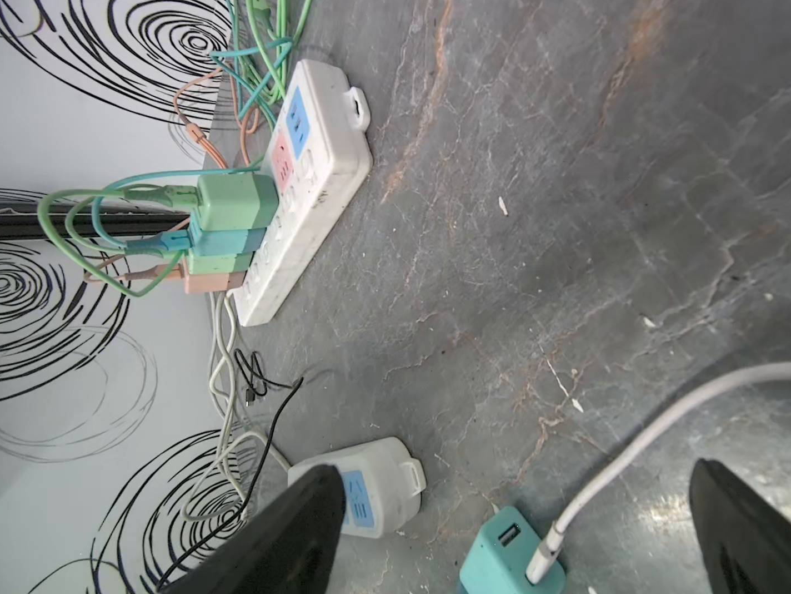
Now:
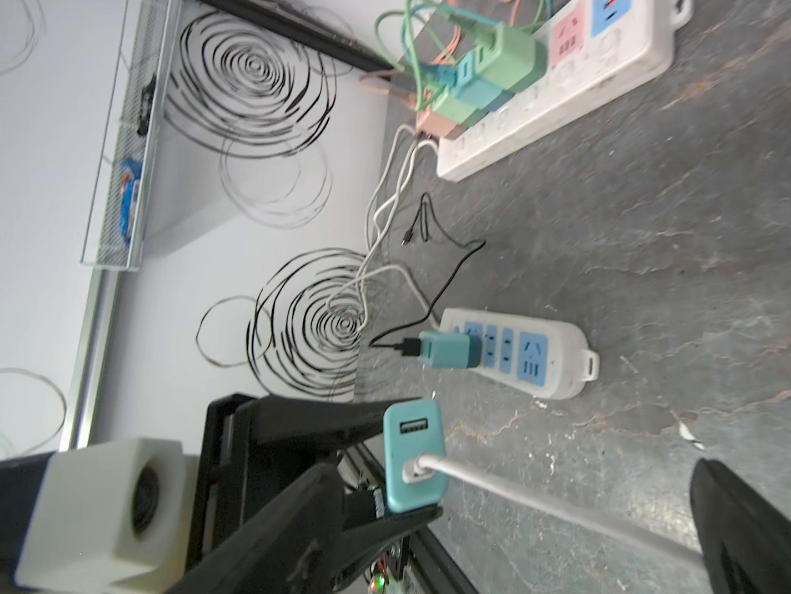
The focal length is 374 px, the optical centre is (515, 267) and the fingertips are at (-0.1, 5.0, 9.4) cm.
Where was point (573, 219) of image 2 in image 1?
[360, 328]
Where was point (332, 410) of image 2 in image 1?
out of view
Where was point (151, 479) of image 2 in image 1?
out of view
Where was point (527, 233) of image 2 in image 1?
[335, 355]
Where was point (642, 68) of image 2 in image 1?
[344, 176]
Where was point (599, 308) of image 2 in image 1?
[405, 411]
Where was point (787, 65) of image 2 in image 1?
[438, 143]
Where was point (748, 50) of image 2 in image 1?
[413, 136]
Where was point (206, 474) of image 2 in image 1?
out of view
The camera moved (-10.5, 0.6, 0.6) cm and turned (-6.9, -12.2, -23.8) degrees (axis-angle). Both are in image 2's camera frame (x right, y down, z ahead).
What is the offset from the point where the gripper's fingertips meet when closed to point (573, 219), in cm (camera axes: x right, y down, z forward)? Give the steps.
Match in image 1: (360, 328)
Lens distortion: small
Without the rotation = (360, 328) rotated by (6.9, 12.2, 23.8) degrees = (444, 234)
Disparity in x = 444 - 573 = -129 px
Pixels from centre = 444 - 515 = -71 px
Depth = (focal length * move right - pixels from centre * move ahead) / disparity = (374 * (-10.5) - (-71) * 0.6) / (-129) = (-3927 - (-42.6)) / (-129) = -3884.4 / (-129) = 30.1 cm
Right of the camera ~ 4.7 cm
Down from the camera ~ -3.6 cm
Offset = (right, down, depth) - fingertips = (4.7, -3.6, 30.1) - (-0.1, 5.0, 9.4) = (4.8, -8.6, 20.7) cm
Is that point where the fingertips would close? no
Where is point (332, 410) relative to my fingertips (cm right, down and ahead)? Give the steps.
Match in image 1: out of view, so can't triangulate
Depth ~ 18.5 cm
Right of the camera ~ -9.1 cm
Down from the camera ~ 6.6 cm
Offset = (right, down, depth) - fingertips = (-9.1, 6.6, 18.5) - (-0.1, 5.0, 9.4) = (-9.0, 1.6, 9.1) cm
Is that point where the fingertips would close? no
